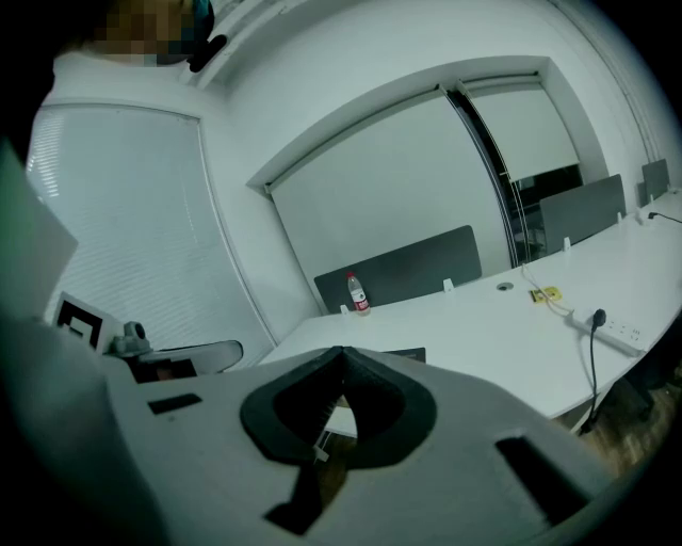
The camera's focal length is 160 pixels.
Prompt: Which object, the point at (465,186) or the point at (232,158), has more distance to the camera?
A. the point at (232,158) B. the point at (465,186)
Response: A

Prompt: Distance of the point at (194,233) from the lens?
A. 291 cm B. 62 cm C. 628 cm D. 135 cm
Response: B

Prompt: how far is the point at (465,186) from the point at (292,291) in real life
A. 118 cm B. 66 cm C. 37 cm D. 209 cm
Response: A

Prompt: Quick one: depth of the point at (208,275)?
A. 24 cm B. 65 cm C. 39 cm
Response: B

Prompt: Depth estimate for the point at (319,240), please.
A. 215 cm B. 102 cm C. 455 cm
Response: B

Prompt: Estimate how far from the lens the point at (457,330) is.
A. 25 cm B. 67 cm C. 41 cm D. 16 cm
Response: C

